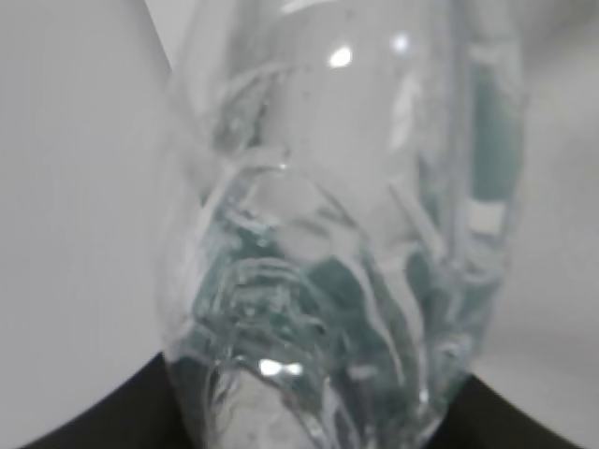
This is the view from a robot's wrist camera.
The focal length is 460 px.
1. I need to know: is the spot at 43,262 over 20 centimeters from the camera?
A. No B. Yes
B.
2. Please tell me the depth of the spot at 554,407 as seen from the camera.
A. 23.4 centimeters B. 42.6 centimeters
A.
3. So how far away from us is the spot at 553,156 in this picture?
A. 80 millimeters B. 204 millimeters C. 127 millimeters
B.
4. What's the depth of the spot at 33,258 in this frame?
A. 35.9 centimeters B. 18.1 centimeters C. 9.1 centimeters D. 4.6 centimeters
A.
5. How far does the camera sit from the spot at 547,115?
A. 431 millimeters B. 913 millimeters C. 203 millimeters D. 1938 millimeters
C.
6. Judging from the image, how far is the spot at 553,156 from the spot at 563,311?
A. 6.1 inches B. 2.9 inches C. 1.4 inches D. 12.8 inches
B.
